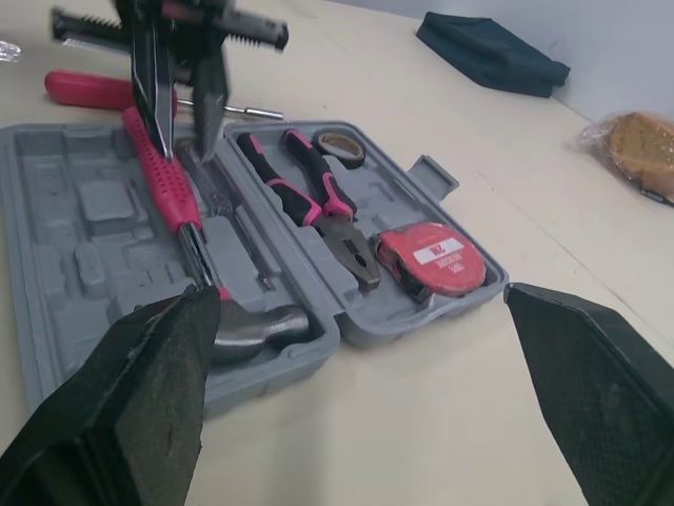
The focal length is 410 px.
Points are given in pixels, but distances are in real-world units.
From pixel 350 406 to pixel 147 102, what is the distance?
0.17 m

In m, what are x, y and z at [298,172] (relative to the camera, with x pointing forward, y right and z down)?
(0.310, -0.029, -0.061)

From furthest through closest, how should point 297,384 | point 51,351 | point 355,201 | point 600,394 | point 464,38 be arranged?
1. point 464,38
2. point 355,201
3. point 297,384
4. point 51,351
5. point 600,394

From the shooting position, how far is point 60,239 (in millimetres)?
205

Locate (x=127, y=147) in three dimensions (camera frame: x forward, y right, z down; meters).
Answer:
(0.261, -0.131, -0.068)

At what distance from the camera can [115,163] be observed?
0.843 ft

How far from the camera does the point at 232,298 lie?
0.648ft

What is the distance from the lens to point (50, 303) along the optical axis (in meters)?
0.18

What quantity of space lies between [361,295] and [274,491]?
0.11m

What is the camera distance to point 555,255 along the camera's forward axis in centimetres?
35.8

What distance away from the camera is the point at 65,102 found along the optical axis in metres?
0.30

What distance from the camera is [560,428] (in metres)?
0.08

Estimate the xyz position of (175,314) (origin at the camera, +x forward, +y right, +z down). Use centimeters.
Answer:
(7.8, -3.0, 1.1)

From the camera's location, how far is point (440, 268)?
0.812 feet

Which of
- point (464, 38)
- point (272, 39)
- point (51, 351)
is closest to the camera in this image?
point (51, 351)

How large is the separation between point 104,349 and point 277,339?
127 mm

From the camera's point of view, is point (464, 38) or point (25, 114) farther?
point (464, 38)

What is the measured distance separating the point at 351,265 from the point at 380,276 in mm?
18

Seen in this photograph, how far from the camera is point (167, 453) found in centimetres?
6.8

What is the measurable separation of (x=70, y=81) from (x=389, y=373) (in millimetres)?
287

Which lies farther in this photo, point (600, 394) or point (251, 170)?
point (251, 170)

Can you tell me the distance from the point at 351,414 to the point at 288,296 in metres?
0.06

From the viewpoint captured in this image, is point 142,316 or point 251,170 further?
point 251,170
